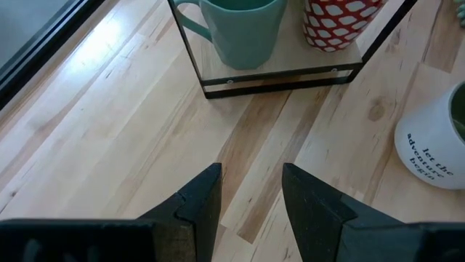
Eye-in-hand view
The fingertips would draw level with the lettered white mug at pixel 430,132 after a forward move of 11.8 cm.
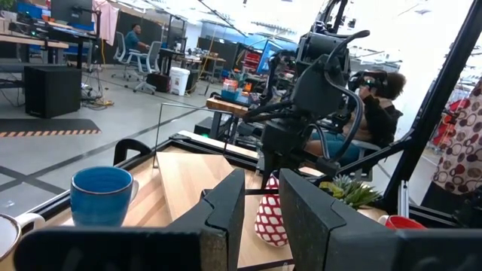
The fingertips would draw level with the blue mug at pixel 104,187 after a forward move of 26.3 cm.
